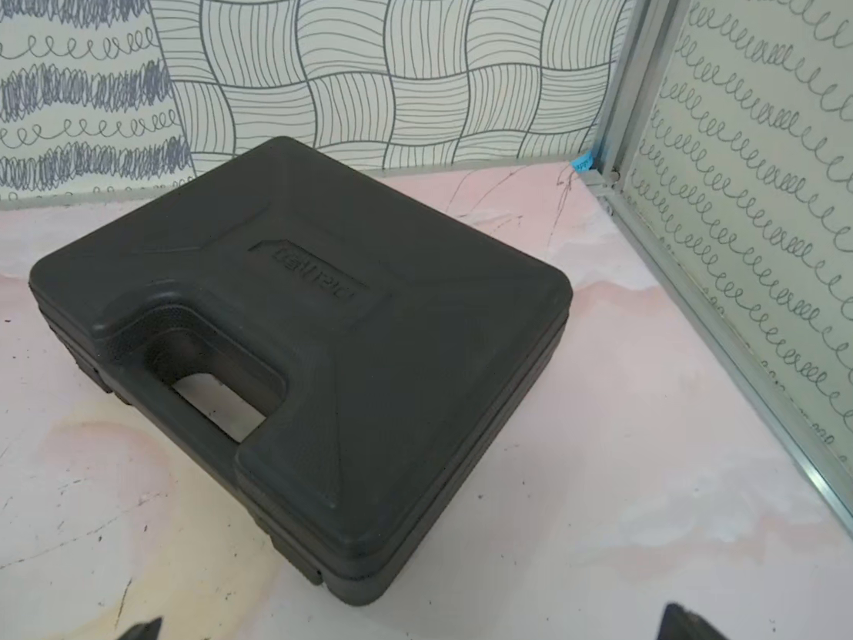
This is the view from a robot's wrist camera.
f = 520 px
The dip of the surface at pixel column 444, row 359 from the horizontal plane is 1 degree.
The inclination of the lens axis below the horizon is 44 degrees.
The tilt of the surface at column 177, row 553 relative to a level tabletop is 0 degrees.
